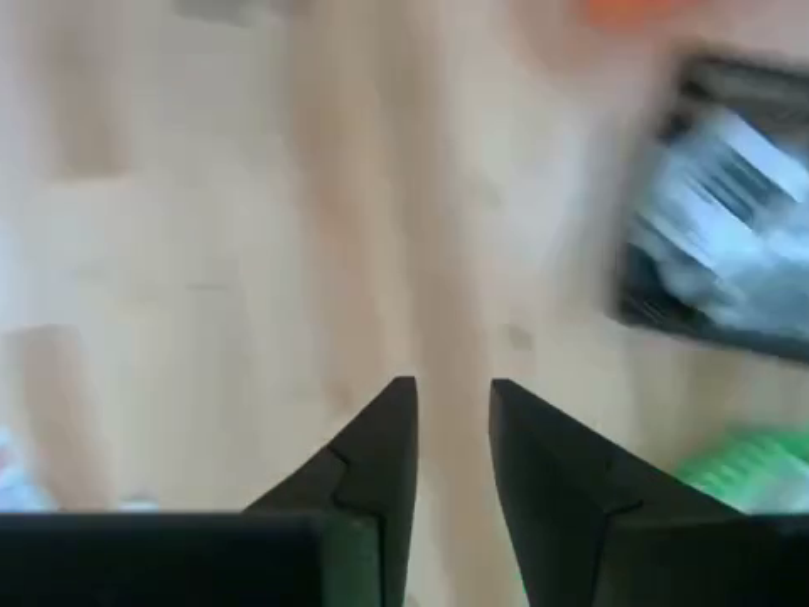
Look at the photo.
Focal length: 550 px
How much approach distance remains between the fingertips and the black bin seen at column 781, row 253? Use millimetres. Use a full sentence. The forward distance from the fingertips along the gripper's axis to the black bin seen at column 781, row 253 is 135 mm.
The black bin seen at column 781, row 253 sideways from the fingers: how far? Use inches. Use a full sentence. The TCP must translate sideways to align with the black bin seen at column 781, row 253, by 6.0 in to the right.
